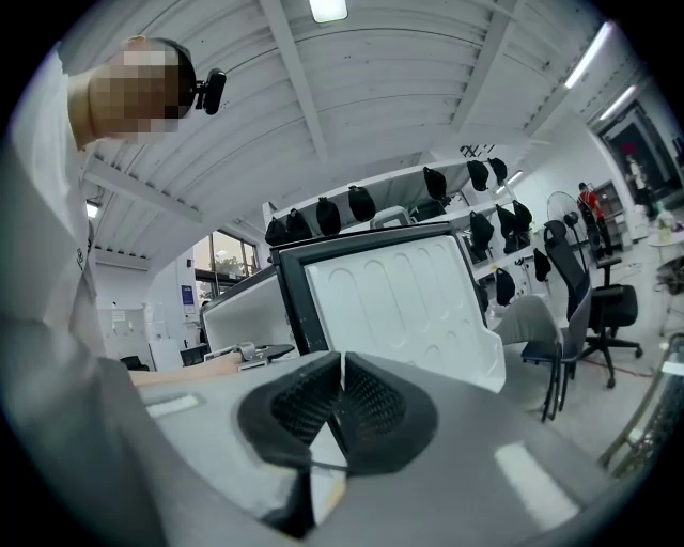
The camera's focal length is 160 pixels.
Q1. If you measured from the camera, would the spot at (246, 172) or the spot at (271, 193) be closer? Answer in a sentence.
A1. Between the spot at (246, 172) and the spot at (271, 193), the one more in the foreground is the spot at (246, 172).

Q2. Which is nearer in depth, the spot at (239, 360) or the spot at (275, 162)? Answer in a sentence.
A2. In the comparison between the spot at (239, 360) and the spot at (275, 162), the closer to the camera is the spot at (239, 360).

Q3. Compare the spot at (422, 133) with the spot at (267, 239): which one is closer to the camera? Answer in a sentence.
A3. Between the spot at (422, 133) and the spot at (267, 239), the one that comes first in depth is the spot at (267, 239).

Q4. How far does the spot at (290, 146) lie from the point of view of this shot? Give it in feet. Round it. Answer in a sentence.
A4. The camera is separated from the spot at (290, 146) by 5 feet.

